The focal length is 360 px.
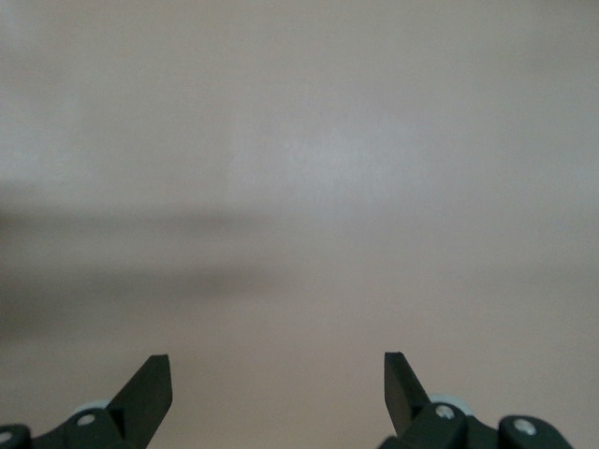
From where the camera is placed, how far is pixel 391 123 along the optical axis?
1.716ft

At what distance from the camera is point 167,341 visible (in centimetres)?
54.2

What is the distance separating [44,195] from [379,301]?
50.9cm

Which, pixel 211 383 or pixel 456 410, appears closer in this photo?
pixel 456 410

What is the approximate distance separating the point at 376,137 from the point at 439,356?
1.175 ft

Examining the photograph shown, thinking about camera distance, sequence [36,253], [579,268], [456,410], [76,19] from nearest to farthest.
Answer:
[456,410]
[76,19]
[36,253]
[579,268]

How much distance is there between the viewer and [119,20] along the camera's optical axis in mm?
483

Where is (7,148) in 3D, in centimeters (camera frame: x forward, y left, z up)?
(49.3, 40.5, 10.7)

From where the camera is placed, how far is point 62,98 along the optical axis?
1.607ft

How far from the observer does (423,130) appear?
20.75 inches

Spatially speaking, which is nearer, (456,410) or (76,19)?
(456,410)

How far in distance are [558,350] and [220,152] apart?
61.9 cm

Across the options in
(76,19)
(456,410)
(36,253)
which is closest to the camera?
(456,410)

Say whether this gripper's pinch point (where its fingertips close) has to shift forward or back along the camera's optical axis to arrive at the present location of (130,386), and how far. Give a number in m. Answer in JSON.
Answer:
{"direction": "back", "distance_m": 0.042}

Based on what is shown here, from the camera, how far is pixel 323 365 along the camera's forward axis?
1.845ft

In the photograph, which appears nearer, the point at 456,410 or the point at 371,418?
the point at 456,410

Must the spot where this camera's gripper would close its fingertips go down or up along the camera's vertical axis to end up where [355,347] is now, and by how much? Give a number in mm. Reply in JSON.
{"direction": "down", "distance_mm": 129}

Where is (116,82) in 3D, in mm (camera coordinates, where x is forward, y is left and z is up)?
(492, 254, 196)

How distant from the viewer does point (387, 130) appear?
0.52 meters

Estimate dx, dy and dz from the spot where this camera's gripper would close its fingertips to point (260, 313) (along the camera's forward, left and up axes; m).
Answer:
(0.382, 0.051, -0.073)

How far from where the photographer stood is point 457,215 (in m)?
0.55

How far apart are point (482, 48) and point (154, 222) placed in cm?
53.5

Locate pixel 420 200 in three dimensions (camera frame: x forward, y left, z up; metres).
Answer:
(0.540, -0.177, 0.038)

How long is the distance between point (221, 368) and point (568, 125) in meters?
0.64

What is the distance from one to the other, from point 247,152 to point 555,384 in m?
0.62

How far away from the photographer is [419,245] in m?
0.55

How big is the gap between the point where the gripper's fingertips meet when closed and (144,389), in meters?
0.06
